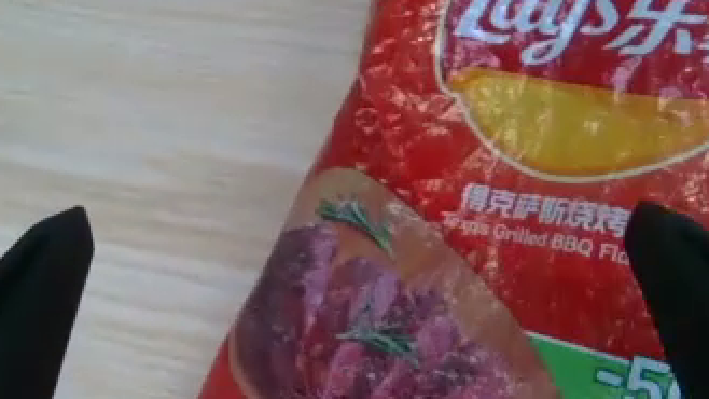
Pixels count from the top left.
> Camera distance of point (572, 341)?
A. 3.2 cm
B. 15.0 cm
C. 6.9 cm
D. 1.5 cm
B. 15.0 cm
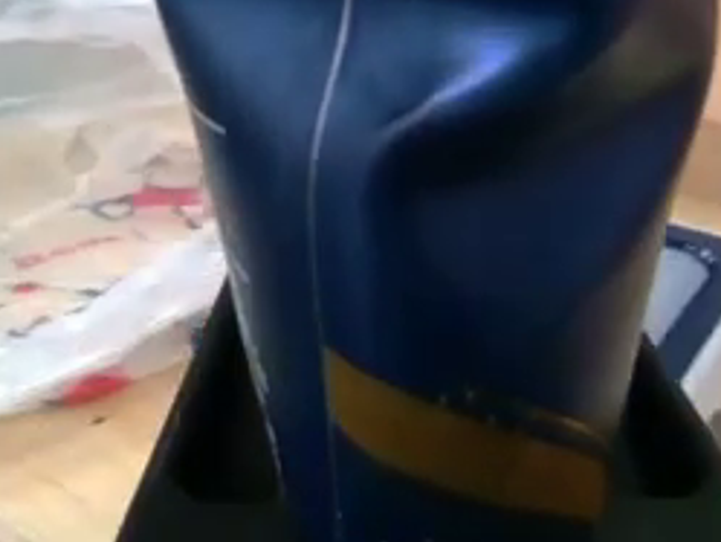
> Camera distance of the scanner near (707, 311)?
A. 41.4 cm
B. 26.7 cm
B. 26.7 cm
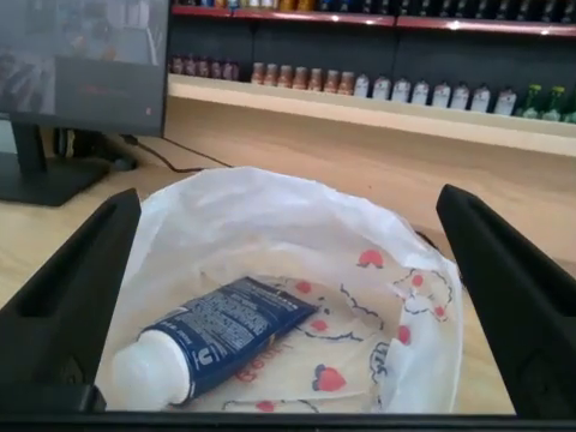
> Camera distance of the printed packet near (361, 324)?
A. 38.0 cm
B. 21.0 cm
A. 38.0 cm
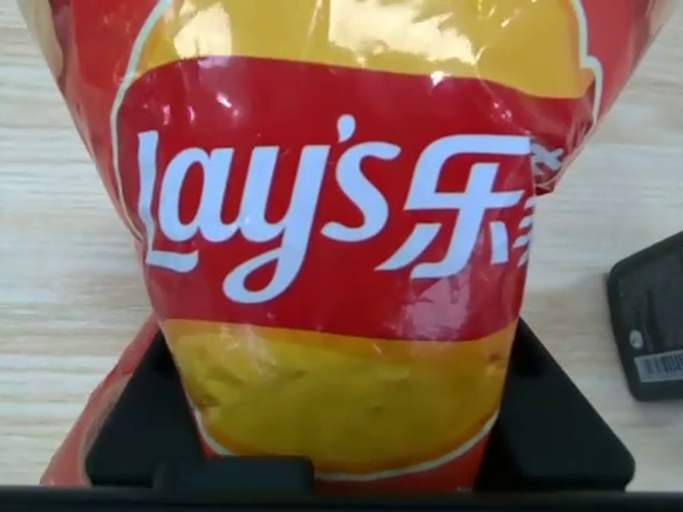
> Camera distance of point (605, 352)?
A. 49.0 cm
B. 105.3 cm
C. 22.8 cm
C. 22.8 cm
